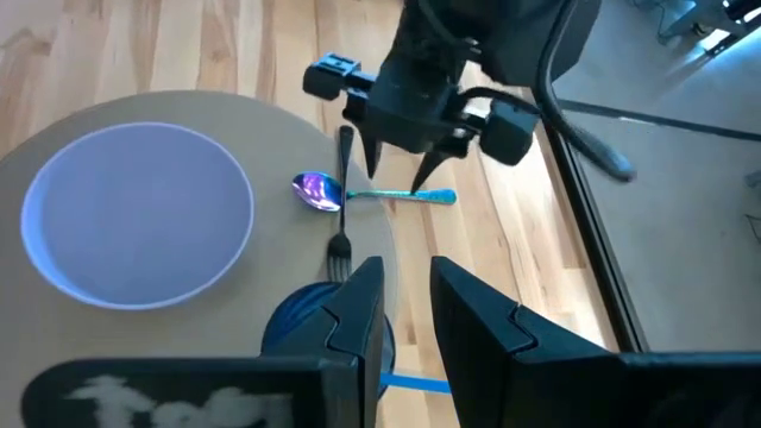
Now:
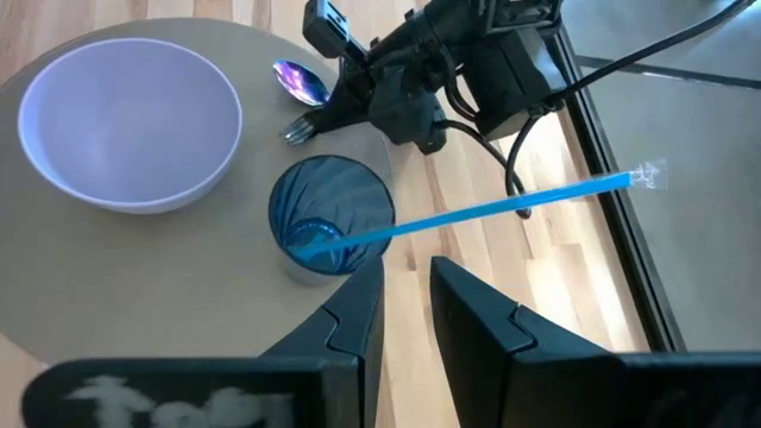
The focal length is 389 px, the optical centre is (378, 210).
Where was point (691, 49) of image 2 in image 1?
[661, 95]
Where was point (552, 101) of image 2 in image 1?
moved
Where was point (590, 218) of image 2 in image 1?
[583, 285]
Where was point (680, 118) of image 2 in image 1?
[655, 161]
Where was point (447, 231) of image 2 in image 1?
hidden
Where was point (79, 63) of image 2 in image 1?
[88, 149]
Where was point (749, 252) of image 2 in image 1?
[725, 293]
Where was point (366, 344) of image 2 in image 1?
on the gripper
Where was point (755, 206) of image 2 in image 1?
[728, 247]
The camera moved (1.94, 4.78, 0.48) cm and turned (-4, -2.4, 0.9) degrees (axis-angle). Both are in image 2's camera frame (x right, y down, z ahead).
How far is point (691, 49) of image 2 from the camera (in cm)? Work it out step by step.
Match in image 1: (661, 95)
Lens distortion: small
Corrected for the turn = (661, 95) rotated by (4, 2.4, -0.9) degrees = (692, 56)
Shift in y = 56 − 49 = 7 px, too small to triangulate
Estimated depth ≈ 232.9 cm
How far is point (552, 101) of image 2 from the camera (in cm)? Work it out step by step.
Match in image 1: it moved, so can't triangulate
Estimated depth ≈ 29.4 cm
